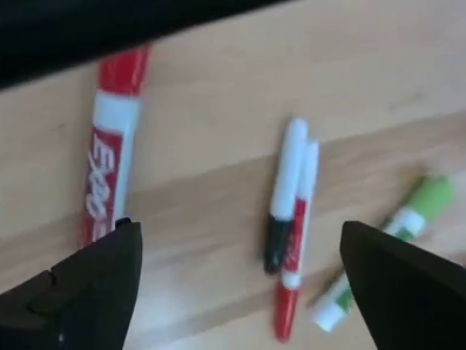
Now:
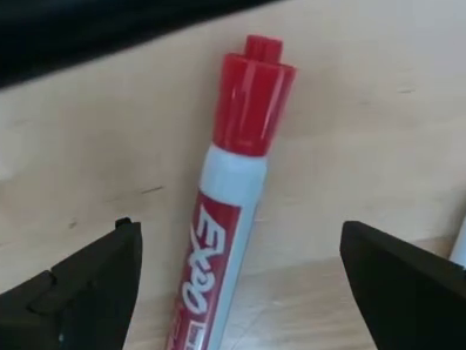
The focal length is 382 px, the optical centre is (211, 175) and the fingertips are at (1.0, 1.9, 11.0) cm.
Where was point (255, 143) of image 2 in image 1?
[129, 88]
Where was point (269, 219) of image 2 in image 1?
[146, 147]
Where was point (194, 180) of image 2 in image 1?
[87, 119]
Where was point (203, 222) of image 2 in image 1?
[97, 148]
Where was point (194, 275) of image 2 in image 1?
[94, 188]
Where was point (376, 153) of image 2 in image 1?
[216, 95]
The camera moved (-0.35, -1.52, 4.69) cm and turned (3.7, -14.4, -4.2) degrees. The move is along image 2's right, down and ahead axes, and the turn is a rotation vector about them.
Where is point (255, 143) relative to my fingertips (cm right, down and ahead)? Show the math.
In image 1: (129, 88)
Lens distortion: small
Corrected for the turn = (129, 88) rotated by (-3.7, 14.4, 4.2) degrees = (232, 113)
Shift in y = 113 - 143 = -30 px
Pixels from centre = 113 - 175 = -62 px
Depth = (focal length · move down - pixels from centre · move ahead) / shift = (382 · (-1.52) - (-62) · 4.69) / (-30) = (-580.64 - (-290.78)) / (-30) = -289.86 / (-30) = 9.7 cm
Right of the camera = (x - centre x) · depth / focal length = (255 - 211) · 9.7 / 382 = 1.1 cm
Down from the camera = (y - centre y) · depth / focal length = (143 - 175) · 9.7 / 382 = -0.8 cm
From the fingertips = (right, down, depth) - fingertips = (1.1, -0.8, 9.7) - (1.0, 1.9, 11.0) = (0.1, -2.7, -1.3) cm
Would the fingertips close on that exact spot? no
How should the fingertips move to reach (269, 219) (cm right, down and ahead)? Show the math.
In image 1: (146, 147)
Lens distortion: small
Corrected for the turn = (146, 147) rotated by (-3.7, 14.4, 4.2) degrees = (244, 171)
Shift in y = 171 - 219 = -48 px
Pixels from centre = 171 - 175 = -4 px
Depth = (focal length · move down - pixels from centre · move ahead) / shift = (382 · (-1.52) - (-4) · 4.69) / (-48) = (-580.64 - (-18.76)) / (-48) = -561.88 / (-48) = 11.7 cm
Right of the camera = (x - centre x) · depth / focal length = (269 - 211) · 11.7 / 382 = 1.8 cm
Down from the camera = (y - centre y) · depth / focal length = (219 - 175) · 11.7 / 382 = 1.3 cm
From the fingertips = (right, down, depth) - fingertips = (1.8, 1.3, 11.7) - (1.0, 1.9, 11.0) = (0.8, -0.6, 0.7) cm
Would the fingertips close on that exact spot? maybe
